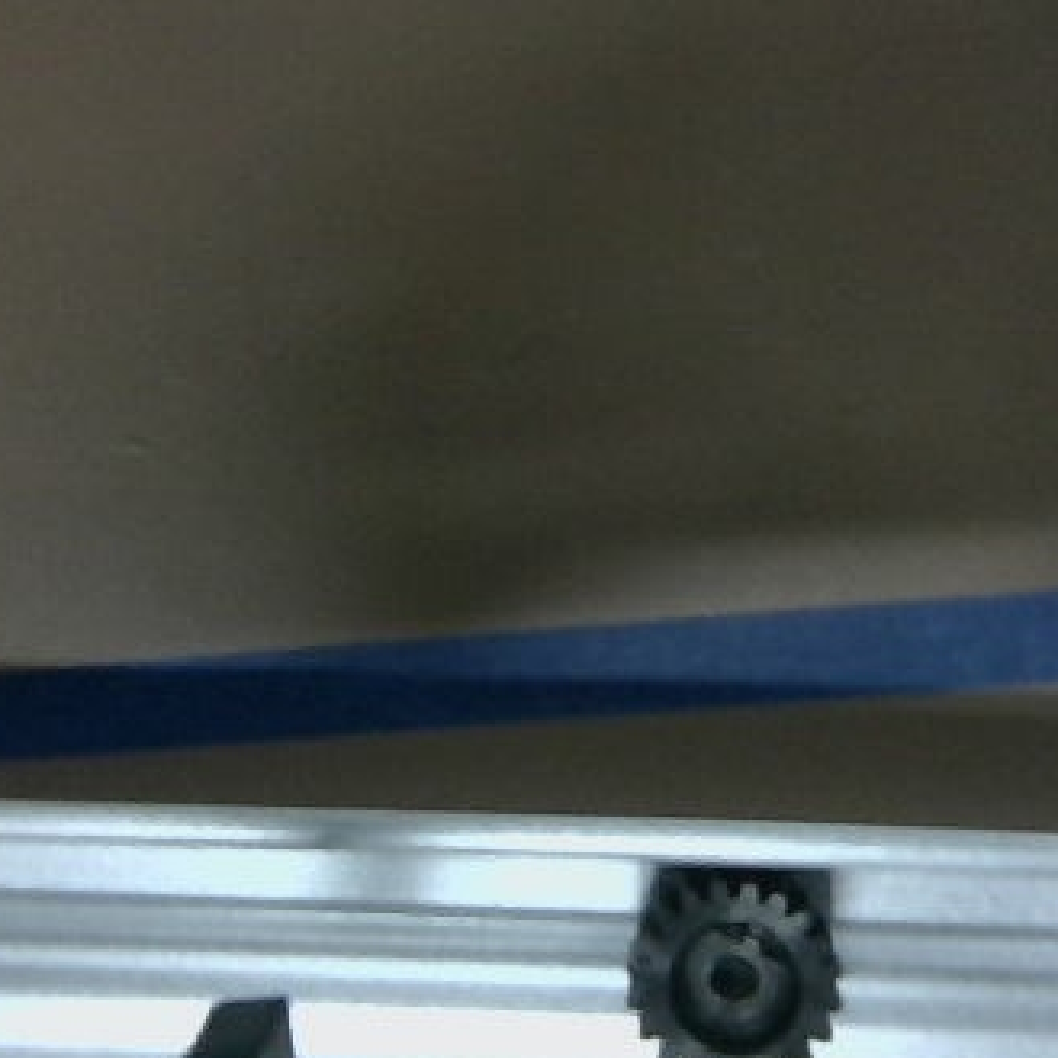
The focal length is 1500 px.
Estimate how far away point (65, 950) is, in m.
0.164
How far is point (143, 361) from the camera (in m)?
0.157
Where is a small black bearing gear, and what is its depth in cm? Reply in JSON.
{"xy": [734, 969], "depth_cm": 15.1}
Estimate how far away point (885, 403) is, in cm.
15.3
